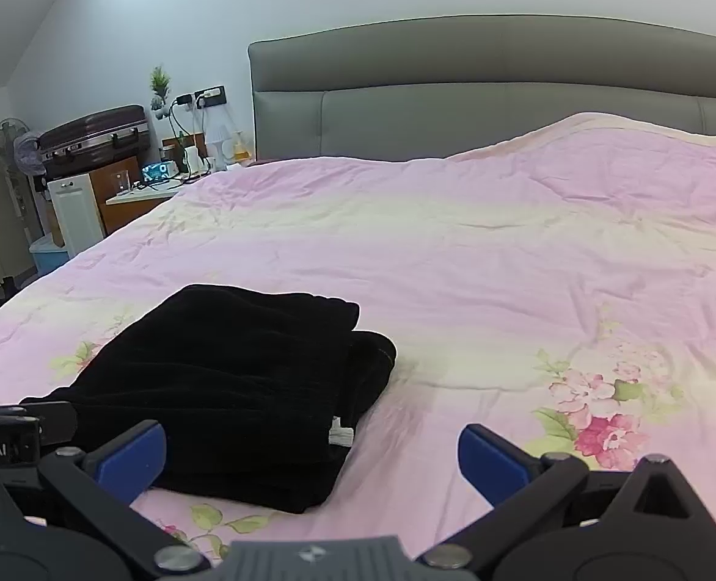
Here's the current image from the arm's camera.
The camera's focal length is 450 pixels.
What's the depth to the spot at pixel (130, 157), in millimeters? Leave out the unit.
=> 1991
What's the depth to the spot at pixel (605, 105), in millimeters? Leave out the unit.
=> 1156
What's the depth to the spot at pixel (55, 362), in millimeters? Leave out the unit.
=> 538
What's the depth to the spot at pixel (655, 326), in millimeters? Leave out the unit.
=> 485
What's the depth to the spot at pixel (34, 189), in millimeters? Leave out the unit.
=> 2504
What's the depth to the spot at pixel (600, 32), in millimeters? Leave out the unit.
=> 1122
